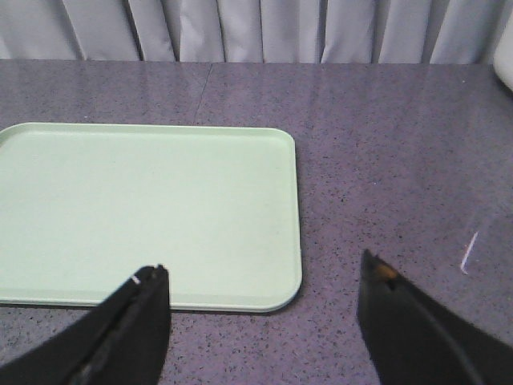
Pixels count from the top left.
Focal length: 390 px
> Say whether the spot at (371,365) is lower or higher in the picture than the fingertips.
lower
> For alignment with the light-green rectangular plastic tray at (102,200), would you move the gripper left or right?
left
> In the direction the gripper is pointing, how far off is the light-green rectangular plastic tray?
286 mm
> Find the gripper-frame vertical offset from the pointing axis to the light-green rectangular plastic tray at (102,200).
93 mm down
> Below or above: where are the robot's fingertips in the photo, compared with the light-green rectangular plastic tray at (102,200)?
below
